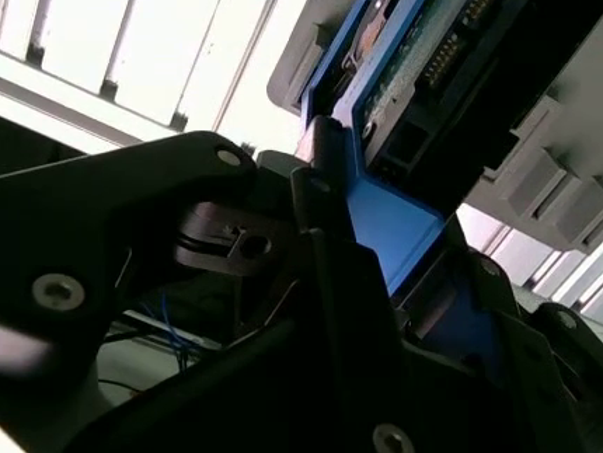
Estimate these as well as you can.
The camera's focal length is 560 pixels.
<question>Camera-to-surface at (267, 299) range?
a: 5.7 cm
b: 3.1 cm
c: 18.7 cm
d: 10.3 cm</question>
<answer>d</answer>
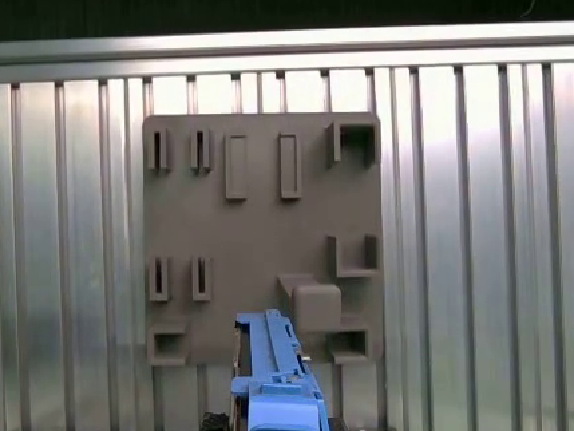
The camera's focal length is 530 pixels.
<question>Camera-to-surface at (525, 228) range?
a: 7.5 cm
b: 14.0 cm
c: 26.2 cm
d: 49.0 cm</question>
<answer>d</answer>
